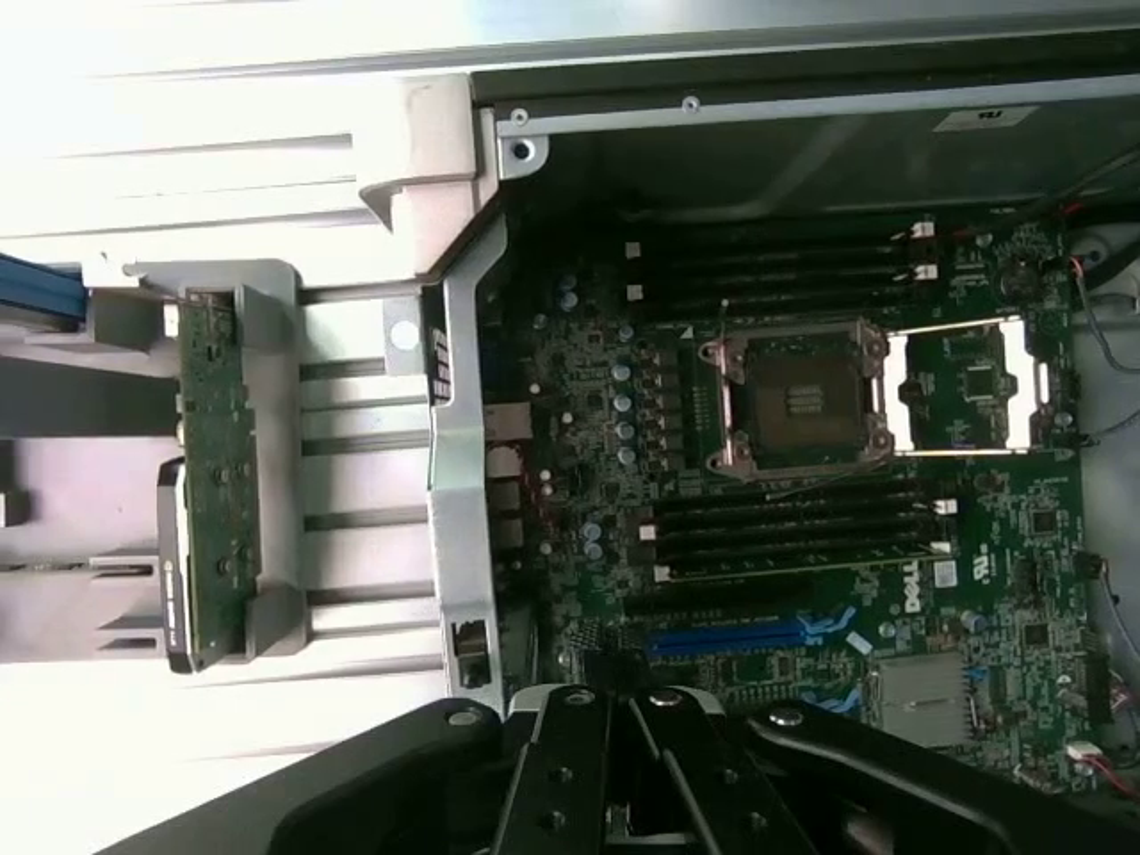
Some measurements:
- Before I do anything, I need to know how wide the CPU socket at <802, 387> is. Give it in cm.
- 8.2cm.
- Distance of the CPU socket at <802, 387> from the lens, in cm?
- 35.2cm.
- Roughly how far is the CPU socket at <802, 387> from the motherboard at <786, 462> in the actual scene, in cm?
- 3.8cm.
